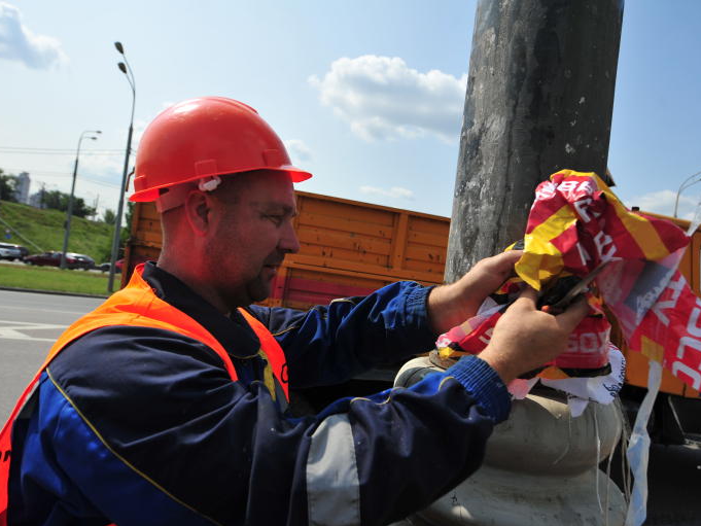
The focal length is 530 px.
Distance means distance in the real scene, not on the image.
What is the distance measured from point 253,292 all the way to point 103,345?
0.48 metres

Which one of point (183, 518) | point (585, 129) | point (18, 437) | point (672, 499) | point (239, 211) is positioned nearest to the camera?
point (183, 518)

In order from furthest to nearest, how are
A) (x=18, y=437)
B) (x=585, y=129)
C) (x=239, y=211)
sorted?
(x=585, y=129) → (x=239, y=211) → (x=18, y=437)

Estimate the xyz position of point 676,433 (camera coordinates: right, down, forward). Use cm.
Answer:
(284, 149, 462)

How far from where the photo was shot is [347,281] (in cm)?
559

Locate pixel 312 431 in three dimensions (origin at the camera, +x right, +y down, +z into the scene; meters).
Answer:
(-0.08, 0.34, 1.06)

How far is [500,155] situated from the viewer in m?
1.76

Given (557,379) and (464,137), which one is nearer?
(557,379)

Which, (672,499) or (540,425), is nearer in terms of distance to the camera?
(540,425)

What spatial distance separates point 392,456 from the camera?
3.27ft

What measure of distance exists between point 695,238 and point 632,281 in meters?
4.26

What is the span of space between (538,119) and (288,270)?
3981mm

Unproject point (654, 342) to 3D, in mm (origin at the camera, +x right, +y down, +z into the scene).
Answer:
(728, 190, 1271)

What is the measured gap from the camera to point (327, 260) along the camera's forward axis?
5547 millimetres

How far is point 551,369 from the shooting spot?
1.35 meters

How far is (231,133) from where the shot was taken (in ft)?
4.87

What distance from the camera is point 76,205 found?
2884 inches

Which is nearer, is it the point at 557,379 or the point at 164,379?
the point at 164,379

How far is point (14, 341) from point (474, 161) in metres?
8.24

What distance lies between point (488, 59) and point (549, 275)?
0.96 metres

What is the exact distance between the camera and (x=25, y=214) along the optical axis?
2271 inches

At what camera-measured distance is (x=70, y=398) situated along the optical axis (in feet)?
3.45

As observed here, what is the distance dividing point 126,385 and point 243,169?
2.20ft
